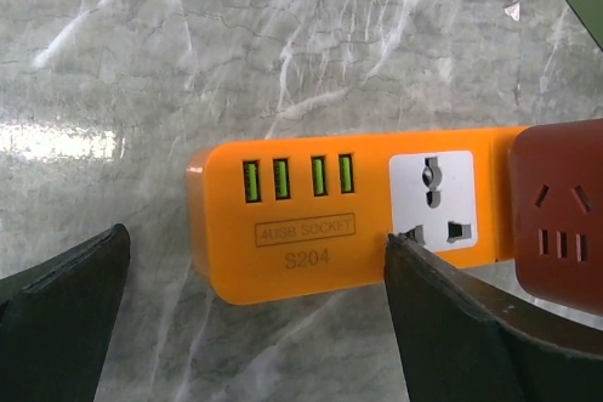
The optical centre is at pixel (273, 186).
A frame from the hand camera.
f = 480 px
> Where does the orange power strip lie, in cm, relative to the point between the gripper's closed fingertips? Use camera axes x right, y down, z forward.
(1.2, -0.8, -0.4)
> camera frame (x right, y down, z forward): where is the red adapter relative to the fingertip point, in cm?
(9.2, -0.2, -2.1)
